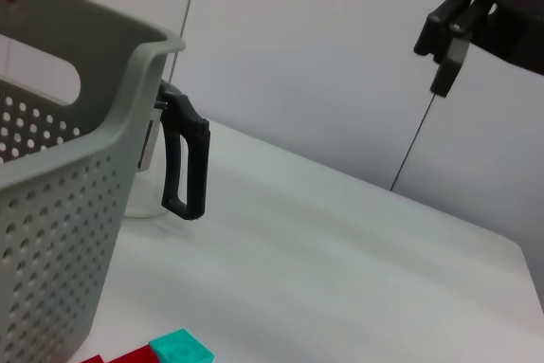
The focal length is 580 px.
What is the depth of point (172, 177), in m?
0.523
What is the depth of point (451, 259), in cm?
69.6
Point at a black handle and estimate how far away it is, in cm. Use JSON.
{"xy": [180, 120], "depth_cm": 49.3}
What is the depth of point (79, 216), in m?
0.265
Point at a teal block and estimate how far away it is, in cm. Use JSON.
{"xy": [185, 357], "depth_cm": 36.8}
